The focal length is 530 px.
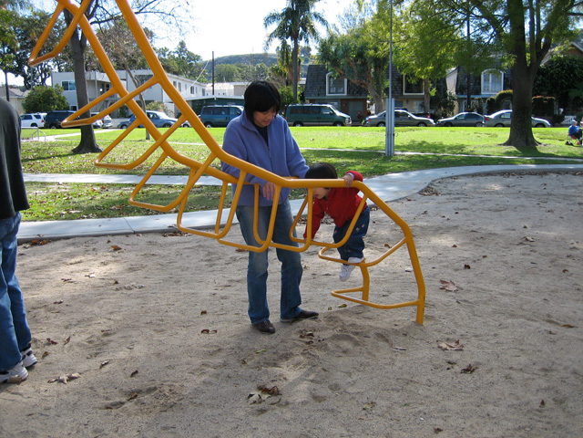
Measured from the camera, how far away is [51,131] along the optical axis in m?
31.4

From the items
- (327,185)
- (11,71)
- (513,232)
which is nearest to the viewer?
(327,185)

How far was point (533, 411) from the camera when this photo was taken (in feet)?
8.98

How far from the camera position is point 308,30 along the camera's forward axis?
49938mm

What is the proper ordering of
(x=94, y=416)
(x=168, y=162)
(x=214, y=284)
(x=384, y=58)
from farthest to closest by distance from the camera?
1. (x=384, y=58)
2. (x=168, y=162)
3. (x=214, y=284)
4. (x=94, y=416)

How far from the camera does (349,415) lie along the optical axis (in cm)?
271

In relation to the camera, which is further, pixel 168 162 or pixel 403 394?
pixel 168 162

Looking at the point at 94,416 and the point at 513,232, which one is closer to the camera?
the point at 94,416

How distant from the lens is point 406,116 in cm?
3819

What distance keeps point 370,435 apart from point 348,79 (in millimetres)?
54031

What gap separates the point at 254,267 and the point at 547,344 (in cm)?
200

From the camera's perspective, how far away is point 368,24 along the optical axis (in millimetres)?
32812

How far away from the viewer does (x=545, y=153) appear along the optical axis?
51.8 ft

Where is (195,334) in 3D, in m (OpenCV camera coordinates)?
(-0.68, 0.81, 3.74)

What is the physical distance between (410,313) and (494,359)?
2.84 feet

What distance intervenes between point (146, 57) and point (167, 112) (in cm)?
5289

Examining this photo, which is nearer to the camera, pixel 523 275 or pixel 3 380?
pixel 3 380

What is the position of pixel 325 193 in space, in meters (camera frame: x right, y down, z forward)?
(0.23, -0.17, 3.62)

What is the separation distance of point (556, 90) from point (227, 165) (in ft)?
154

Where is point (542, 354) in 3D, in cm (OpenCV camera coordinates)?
(158, 85, 336)

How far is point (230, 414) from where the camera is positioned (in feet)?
8.98

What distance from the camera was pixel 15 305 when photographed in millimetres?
3184

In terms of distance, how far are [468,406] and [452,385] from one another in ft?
0.72
